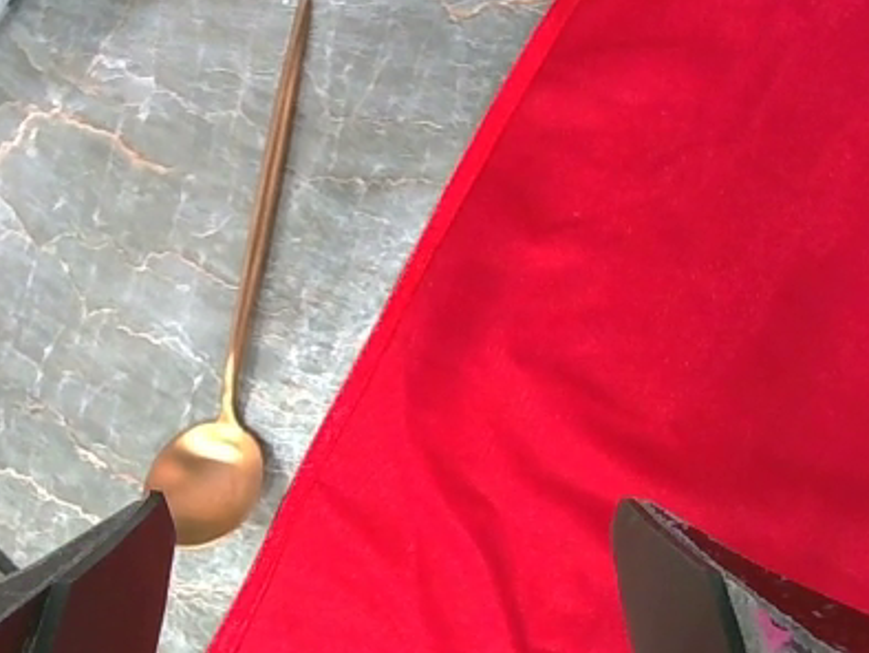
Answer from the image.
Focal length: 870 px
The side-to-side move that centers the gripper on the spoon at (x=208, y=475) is 0.069 m left.
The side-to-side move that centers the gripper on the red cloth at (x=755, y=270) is 0.115 m right.
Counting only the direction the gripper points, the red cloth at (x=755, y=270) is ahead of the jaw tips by 0.126 m.
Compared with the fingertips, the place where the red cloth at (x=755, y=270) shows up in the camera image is higher.
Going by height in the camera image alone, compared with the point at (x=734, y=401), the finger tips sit lower.
